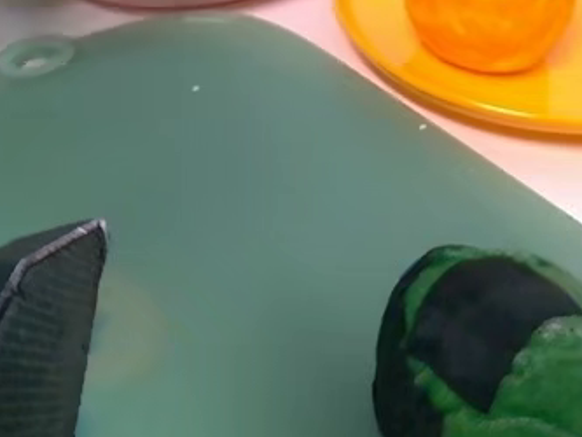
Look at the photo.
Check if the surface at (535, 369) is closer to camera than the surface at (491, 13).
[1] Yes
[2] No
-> 1
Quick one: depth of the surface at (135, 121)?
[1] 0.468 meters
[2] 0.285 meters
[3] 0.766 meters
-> 2
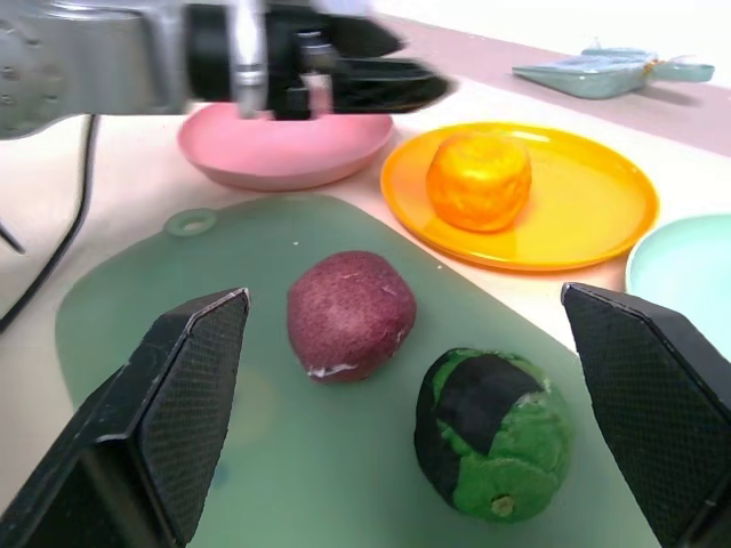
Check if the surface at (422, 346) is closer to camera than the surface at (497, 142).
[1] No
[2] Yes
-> 2
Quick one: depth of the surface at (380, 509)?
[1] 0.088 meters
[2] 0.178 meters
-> 2
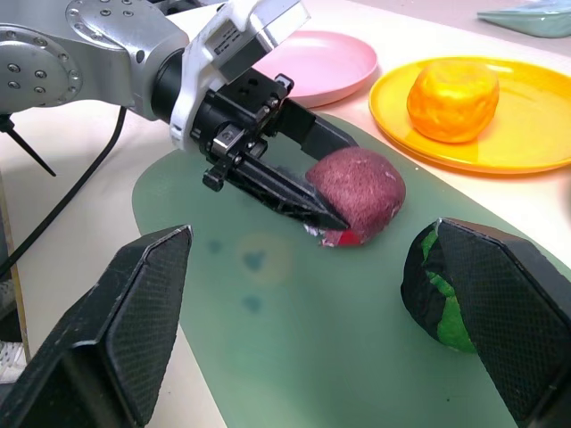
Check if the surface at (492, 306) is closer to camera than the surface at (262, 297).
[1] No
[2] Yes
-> 2
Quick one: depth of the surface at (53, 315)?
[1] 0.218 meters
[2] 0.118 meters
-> 1
